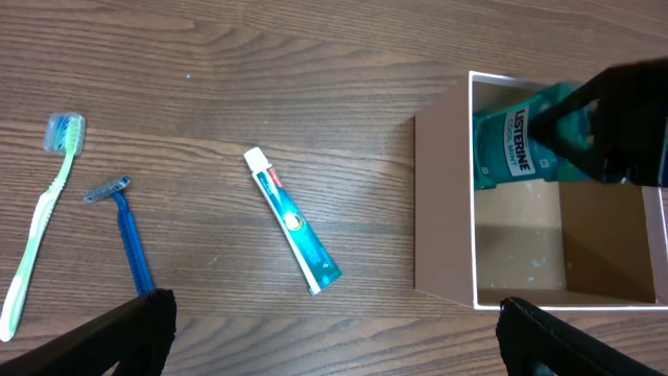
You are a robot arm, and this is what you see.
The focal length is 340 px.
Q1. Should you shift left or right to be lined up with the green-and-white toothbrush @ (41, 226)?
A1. Left, judging by the image.

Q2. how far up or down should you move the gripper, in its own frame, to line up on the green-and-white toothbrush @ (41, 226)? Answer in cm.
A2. Shift 7.7 cm down.

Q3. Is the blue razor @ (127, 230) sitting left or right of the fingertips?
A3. I'd say left.

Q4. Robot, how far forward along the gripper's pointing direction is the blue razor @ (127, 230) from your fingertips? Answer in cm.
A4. Looks like 17.0 cm.

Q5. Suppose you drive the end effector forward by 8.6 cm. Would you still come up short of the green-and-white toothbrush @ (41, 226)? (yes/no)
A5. Yes

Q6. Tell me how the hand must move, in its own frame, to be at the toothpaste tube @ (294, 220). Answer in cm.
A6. The gripper should go 3.6 cm to the left, 8.8 cm down and 19.2 cm forward.

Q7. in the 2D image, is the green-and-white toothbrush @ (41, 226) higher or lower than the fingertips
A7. In the 2D image, the green-and-white toothbrush @ (41, 226) appears higher than the fingertips.

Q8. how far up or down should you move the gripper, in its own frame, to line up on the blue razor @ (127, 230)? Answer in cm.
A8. The up/down move of the end effector in its own frame that lines it up with the blue razor @ (127, 230) is 8.5 cm down.

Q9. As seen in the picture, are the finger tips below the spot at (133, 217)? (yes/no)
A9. Yes.

